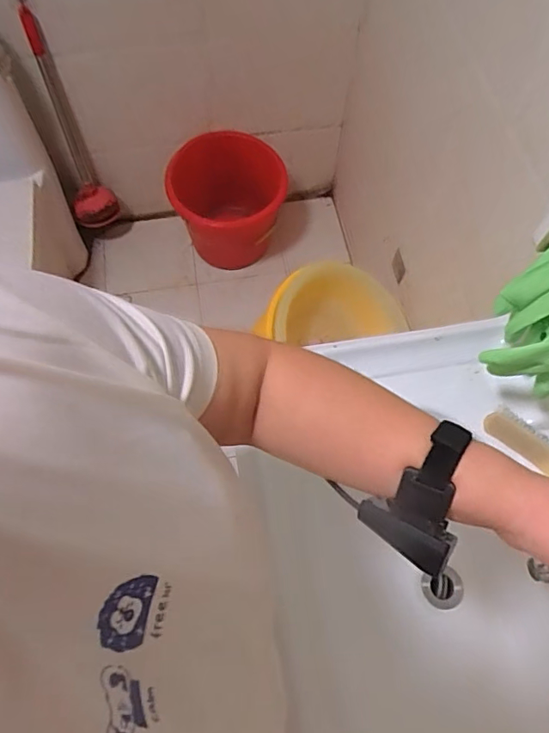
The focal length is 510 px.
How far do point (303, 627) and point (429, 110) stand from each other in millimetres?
1461

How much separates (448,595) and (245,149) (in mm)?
1301

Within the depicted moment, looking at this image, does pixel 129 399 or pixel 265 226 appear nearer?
pixel 129 399

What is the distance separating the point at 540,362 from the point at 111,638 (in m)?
0.50

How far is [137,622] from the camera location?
0.792 ft

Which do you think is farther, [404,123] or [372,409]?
[404,123]

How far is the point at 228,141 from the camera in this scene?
4.875 feet

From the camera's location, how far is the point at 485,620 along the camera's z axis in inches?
27.84

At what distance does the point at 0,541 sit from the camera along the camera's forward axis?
196 mm

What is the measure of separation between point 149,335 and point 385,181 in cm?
166.5

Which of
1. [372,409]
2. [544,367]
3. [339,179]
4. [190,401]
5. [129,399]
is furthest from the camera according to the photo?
[339,179]

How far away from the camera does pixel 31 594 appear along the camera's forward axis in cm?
19.8

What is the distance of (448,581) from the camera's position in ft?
2.45

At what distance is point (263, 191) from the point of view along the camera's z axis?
5.388 feet

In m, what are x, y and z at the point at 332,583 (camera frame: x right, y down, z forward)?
(0.091, 0.342, 0.810)

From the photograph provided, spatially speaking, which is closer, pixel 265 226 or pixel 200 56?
pixel 200 56

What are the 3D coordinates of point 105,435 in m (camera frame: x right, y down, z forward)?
(-0.082, 0.033, 0.247)

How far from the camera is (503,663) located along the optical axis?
0.67m

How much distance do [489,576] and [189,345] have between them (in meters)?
0.62

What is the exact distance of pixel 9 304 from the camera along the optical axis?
0.765ft

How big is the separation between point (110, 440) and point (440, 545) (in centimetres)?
24.4

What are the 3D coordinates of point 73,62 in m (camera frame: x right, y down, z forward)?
(-0.475, -0.718, 1.193)

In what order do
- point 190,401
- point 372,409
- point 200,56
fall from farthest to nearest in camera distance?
point 200,56
point 372,409
point 190,401
